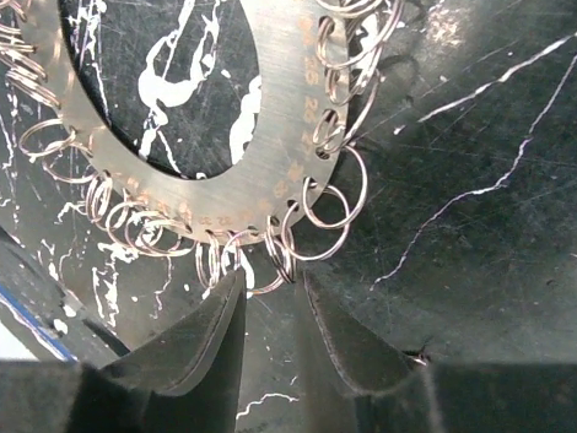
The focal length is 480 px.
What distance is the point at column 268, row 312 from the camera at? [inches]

Approx. 7.5 in

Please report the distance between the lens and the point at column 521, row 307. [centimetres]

Approx. 12.9 cm

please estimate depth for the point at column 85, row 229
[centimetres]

Approx. 24.1 cm

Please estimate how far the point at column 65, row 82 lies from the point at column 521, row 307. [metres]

Approx. 0.174 m

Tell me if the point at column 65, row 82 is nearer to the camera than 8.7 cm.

No

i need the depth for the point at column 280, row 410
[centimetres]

Approx. 22.5 cm

